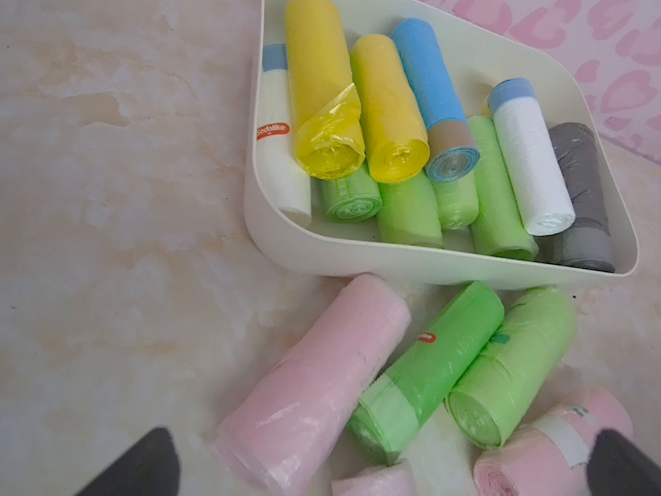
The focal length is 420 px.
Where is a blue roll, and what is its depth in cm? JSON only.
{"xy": [452, 142], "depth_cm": 33.0}
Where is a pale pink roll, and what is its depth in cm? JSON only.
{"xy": [275, 440], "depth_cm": 22.4}
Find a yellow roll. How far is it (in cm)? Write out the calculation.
Location: (326, 106)
Edges: (291, 88), (353, 83)
Span in pixels = √((353 − 291)² + (88 − 83)²) = 62 px
True span ≈ 4.5 cm
Distance = focal length × true span ÷ span in pixels = 420 × 4.5 ÷ 62 = 30.5 cm
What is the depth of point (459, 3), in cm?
50.6
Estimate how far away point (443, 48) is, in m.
0.456
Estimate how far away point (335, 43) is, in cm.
32.2
